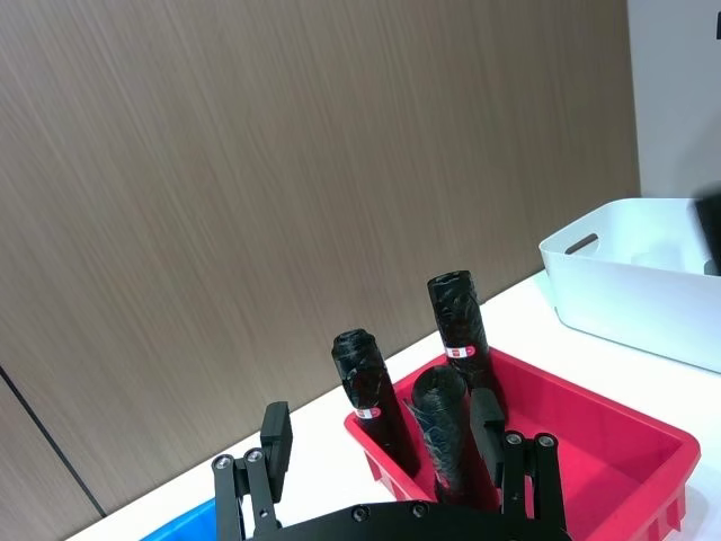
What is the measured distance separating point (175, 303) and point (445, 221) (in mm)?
379

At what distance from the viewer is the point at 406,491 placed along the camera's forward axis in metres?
0.34

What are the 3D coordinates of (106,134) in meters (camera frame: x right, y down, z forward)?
(-0.264, -0.134, 0.455)

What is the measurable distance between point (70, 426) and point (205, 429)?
0.14 metres

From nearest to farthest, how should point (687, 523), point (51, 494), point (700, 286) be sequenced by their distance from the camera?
1. point (687, 523)
2. point (700, 286)
3. point (51, 494)

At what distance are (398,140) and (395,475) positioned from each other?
1.344 feet

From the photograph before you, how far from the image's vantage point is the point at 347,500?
43.9 centimetres

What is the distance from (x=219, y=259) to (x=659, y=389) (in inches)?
19.61

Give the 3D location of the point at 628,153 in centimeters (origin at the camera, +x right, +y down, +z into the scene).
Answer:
(47.2, -19.6, 78.2)

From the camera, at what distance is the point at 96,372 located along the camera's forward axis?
480 mm

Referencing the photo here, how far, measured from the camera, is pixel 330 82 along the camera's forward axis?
54.2 cm

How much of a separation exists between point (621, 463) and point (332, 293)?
0.36m

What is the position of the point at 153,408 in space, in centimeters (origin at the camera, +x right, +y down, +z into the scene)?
(-24.2, 16.7, 51.1)

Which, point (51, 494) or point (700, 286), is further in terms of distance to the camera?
point (51, 494)

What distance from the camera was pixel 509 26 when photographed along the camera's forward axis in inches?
24.68

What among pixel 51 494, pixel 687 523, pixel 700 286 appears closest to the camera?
pixel 687 523

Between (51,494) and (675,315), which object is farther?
(51,494)

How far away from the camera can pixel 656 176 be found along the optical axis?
77.7 cm

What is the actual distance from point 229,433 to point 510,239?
1.645 feet

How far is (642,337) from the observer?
49.4 centimetres

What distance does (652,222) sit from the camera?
24.93 inches

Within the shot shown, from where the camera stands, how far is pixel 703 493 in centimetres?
34.8

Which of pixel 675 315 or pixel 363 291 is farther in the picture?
pixel 363 291
